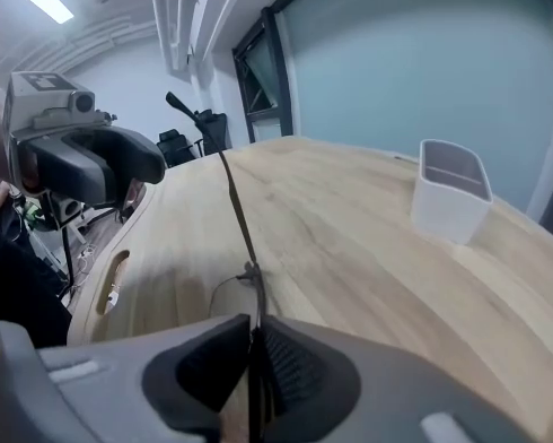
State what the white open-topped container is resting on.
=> The white container is resting on the wooden table.
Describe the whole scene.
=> A gripper with dark, ridged fingertips holds a thin black item over a light wooden table in an indoor room. A white open container stands on the right side of the table, and another grey and black robotic device is at the left. Behind the table are a pale blue-green panel, a dark-framed window, white walls and some black chairs.
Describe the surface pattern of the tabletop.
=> Light wood grain
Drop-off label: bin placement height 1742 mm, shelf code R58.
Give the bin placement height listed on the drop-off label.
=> The bin placement height is 1742 mm.
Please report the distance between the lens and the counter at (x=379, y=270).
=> ~14.6 cm.
